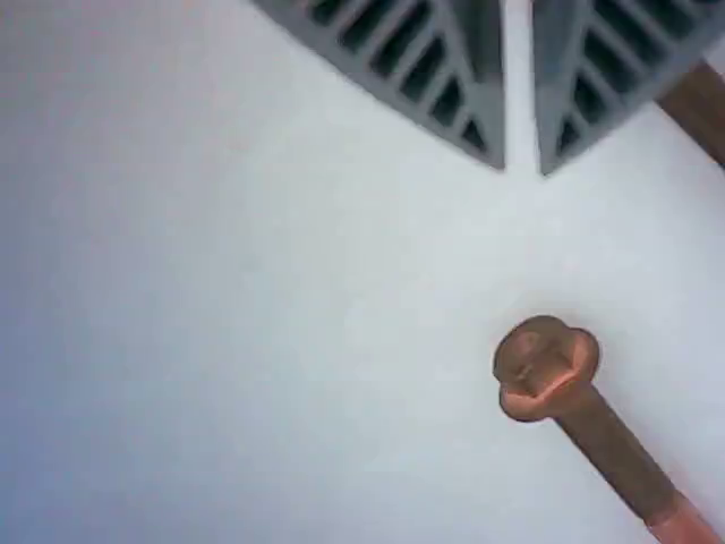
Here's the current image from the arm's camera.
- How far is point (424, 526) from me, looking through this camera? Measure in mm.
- About 182mm.
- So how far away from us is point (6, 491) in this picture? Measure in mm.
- About 172mm.
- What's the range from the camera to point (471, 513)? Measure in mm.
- About 187mm.
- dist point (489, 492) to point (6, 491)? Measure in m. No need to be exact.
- About 0.17m.
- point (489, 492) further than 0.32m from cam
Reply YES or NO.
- NO.
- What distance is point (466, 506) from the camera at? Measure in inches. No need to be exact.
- About 7in.
